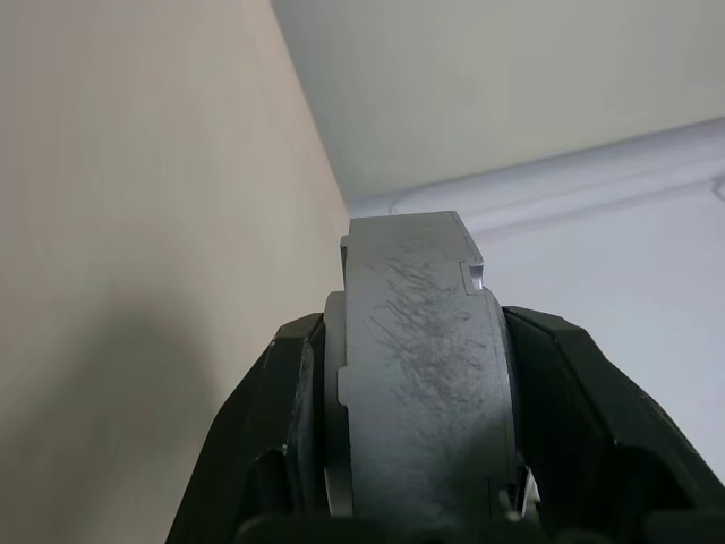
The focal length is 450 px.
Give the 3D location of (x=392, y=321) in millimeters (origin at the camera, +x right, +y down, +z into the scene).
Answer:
(6, 9, 83)

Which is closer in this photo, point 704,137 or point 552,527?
point 552,527

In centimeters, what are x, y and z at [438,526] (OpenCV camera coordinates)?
(1.2, 4.1, 7.2)

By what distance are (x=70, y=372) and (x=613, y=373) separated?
128 millimetres

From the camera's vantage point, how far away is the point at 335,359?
3.29 inches

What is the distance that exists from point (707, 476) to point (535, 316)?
34mm

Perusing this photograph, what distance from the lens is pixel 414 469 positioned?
71 millimetres

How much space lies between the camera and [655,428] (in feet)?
0.209

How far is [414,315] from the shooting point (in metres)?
0.085

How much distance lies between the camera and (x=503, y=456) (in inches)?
2.77

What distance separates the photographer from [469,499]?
2.76 inches

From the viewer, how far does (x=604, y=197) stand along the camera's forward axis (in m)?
0.864

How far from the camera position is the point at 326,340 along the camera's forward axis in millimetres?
88

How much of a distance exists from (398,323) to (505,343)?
0.020 metres

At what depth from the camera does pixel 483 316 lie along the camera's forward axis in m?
0.084

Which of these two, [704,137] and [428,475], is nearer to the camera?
[428,475]

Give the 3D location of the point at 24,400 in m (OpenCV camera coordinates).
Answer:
(-0.081, 0.031, 0.106)

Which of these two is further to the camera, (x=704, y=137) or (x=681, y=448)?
(x=704, y=137)

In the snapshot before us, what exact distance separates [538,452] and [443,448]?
0.61 inches

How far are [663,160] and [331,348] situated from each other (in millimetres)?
971
